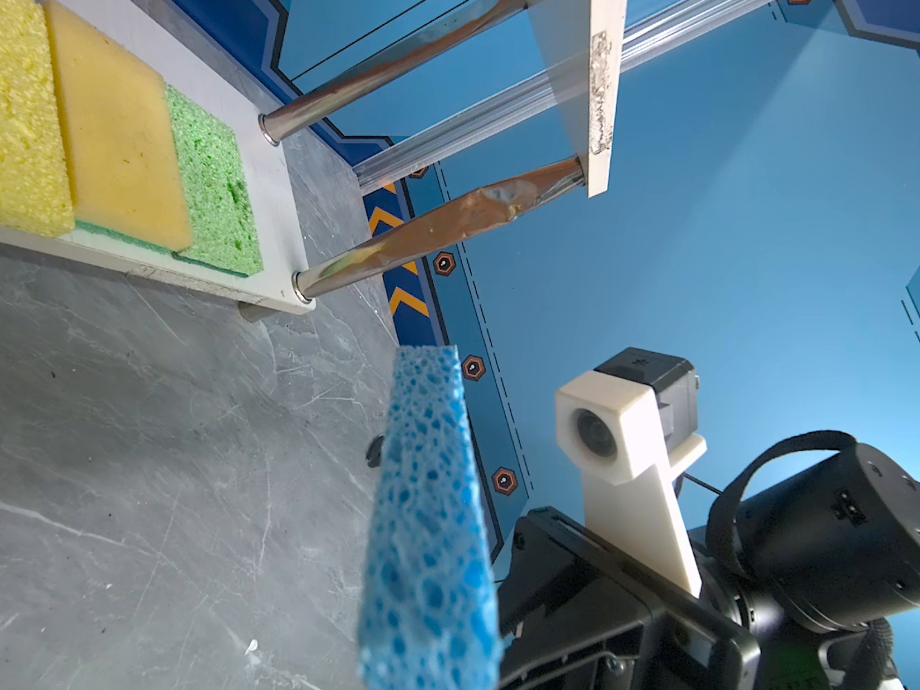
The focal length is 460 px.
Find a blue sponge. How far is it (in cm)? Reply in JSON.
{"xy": [431, 647], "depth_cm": 5.6}
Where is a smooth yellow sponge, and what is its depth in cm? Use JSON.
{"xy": [109, 88], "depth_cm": 26.5}
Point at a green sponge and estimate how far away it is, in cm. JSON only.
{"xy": [224, 229], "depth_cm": 32.7}
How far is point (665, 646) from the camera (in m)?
0.171
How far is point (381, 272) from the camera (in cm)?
42.2
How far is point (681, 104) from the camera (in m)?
0.782
